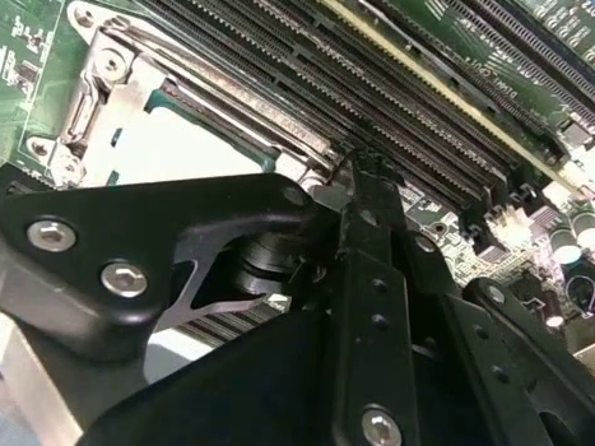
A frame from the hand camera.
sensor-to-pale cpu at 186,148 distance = 15.7cm
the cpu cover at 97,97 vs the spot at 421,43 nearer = the spot at 421,43
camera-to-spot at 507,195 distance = 14.4cm
